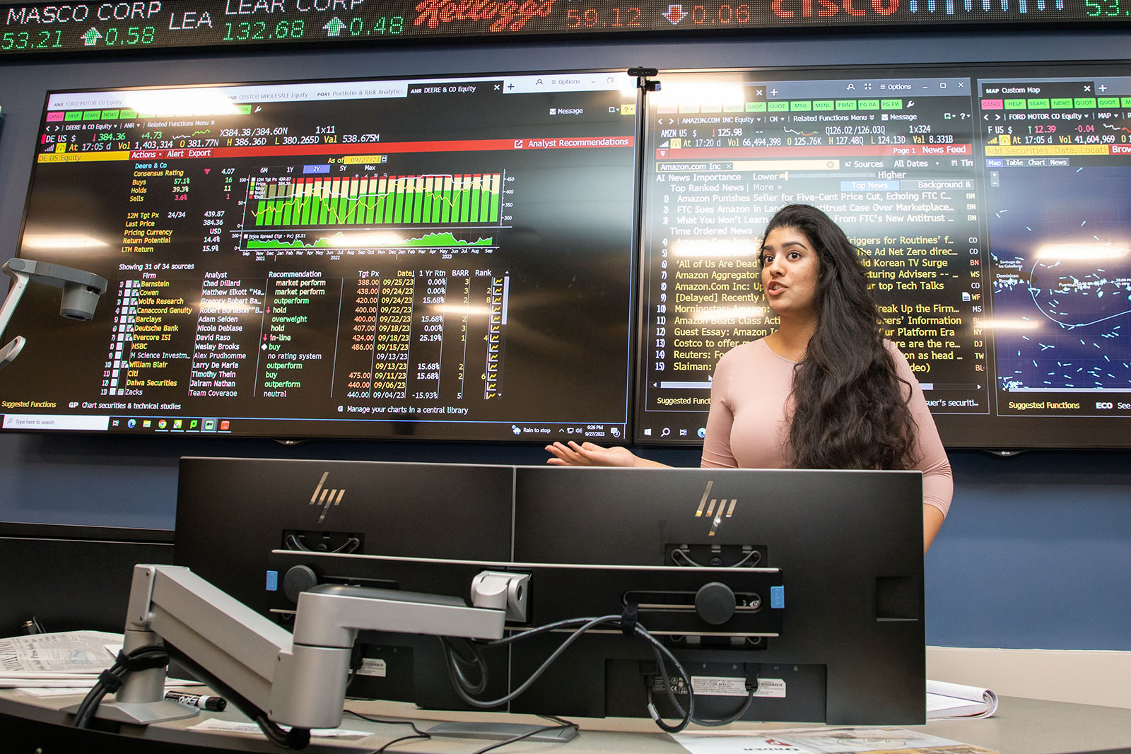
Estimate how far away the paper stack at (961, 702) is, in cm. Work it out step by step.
Edges: (926, 699), (997, 699)
Physical size parallel to the image plane ≈ 9.9 cm
Size in pixels = 997 - 926 = 71 px
Focal length ≈ 740 px
Distance from the camera = focal length · physical size / size in pixels = 740 · 9.9 / 71 = 103.2 cm
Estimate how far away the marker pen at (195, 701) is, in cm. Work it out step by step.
Edges: (164, 697), (226, 705)
Physical size parallel to the image plane ≈ 8.1 cm
Size in pixels = √((226 - 164)² + (705 - 697)²) = 63 px
Distance from the camera = focal length · physical size / size in pixels = 740 · 8.1 / 63 = 95.1 cm
